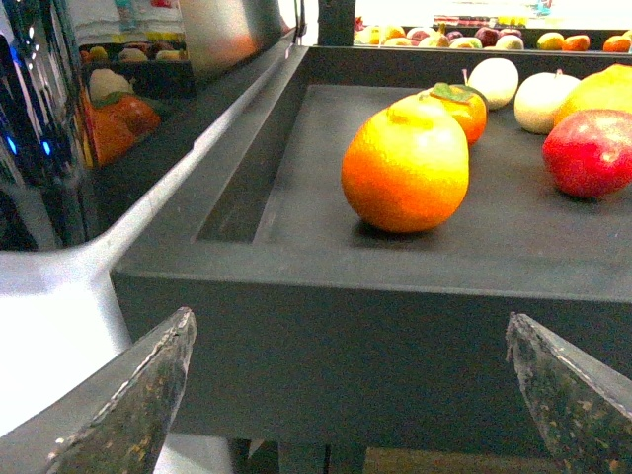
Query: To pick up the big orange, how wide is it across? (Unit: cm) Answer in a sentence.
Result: It measures about 9.1 cm.
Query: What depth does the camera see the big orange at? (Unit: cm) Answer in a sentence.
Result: It's about 24.3 cm away.
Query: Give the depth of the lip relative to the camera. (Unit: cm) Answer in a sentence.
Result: It's 16.2 cm away.
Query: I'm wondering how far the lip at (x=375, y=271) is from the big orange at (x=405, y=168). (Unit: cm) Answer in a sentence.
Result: It comes to 10.4 cm.
